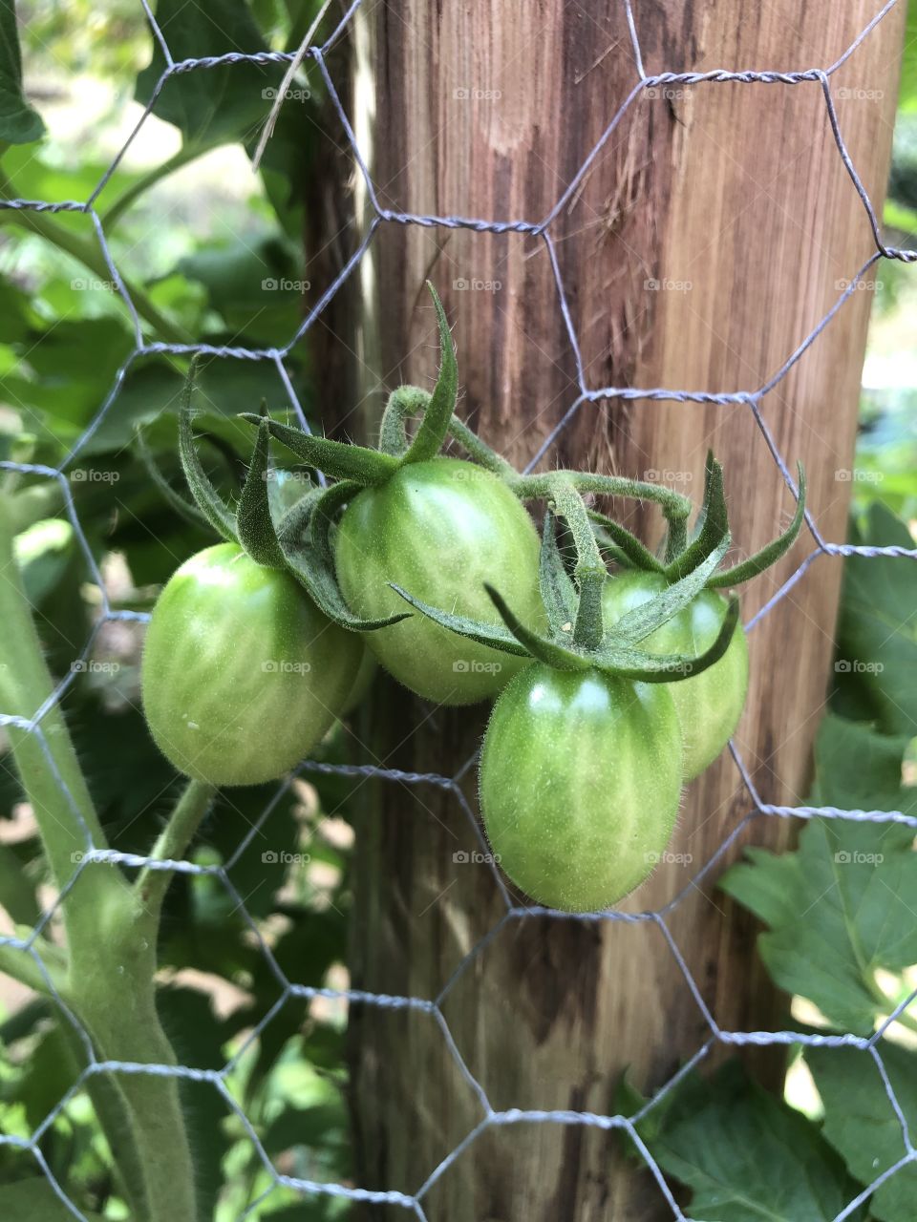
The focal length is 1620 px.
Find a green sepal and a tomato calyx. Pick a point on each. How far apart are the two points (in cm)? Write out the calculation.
Green sepal: pixel (196, 467), depth ≈ 26.0 cm
Tomato calyx: pixel (586, 611), depth ≈ 23.3 cm
Offset in the image plane ≈ 6.4 cm
Depth offset = 26.0 − 23.3 = 2.7 cm
Total distance = √(offset in the image plane² + depth offset²) = √(6.4² + 2.7²) = 6.9 cm
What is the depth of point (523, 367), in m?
0.295
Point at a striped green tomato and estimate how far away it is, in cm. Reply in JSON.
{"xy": [581, 785], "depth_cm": 23.3}
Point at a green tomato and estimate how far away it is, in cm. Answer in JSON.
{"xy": [440, 570], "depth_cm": 24.4}
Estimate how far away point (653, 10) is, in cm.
27.4
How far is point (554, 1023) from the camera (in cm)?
31.0
